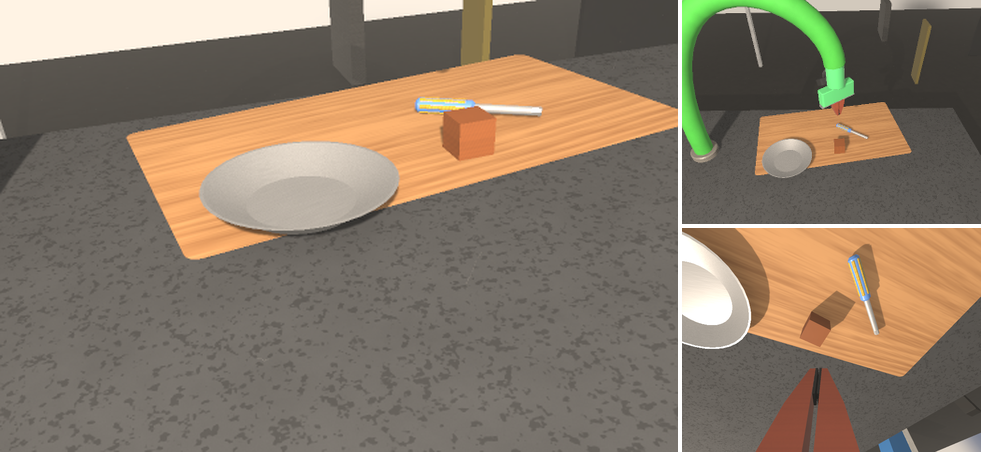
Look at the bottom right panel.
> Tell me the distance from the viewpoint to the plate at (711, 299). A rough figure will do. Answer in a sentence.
The plate at (711, 299) lies at roughly 20 centimetres from the camera.
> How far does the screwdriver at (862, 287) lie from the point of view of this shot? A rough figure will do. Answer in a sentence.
The camera sees the screwdriver at (862, 287) at a depth of 19 centimetres.
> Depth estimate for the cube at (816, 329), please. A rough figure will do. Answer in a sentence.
The distance from the camera to the cube at (816, 329) is 20 centimetres.
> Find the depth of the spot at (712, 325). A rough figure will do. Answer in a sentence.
The spot at (712, 325) is at a depth of 22 centimetres.
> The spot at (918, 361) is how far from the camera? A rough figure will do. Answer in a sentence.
From the lens, the spot at (918, 361) is about 30 centimetres away.
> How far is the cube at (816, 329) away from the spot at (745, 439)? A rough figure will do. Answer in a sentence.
From the cube at (816, 329) to the spot at (745, 439) it is 53 centimetres.
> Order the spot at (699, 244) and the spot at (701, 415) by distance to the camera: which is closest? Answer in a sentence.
Of the spot at (699, 244) and the spot at (701, 415), the camera is closer to the spot at (699, 244).
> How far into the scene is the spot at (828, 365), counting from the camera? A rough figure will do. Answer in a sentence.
From the viewpoint of this photo, the spot at (828, 365) is 29 centimetres away.
